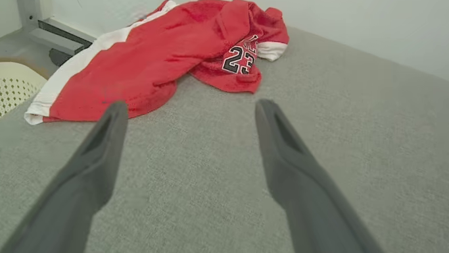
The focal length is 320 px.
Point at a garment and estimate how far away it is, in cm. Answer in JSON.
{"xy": [168, 55], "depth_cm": 35.5}
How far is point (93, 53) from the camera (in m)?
0.382
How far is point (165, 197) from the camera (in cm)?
24.0
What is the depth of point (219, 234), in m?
0.221
